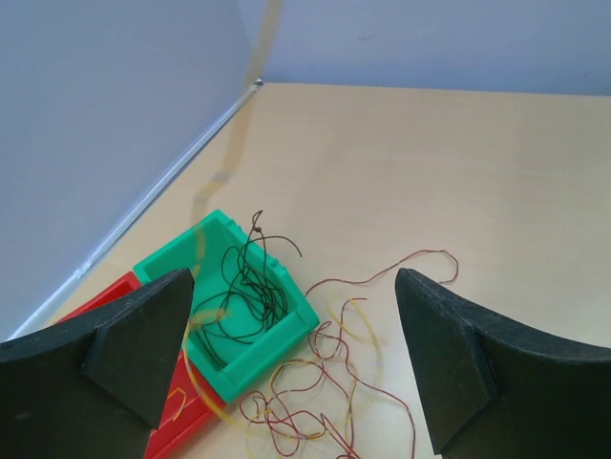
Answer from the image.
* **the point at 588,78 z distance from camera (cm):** 58
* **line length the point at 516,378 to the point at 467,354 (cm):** 2
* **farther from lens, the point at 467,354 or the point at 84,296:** point at 84,296
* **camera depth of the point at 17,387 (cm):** 6
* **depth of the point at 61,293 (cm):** 54
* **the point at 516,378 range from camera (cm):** 7
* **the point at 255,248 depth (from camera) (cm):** 40
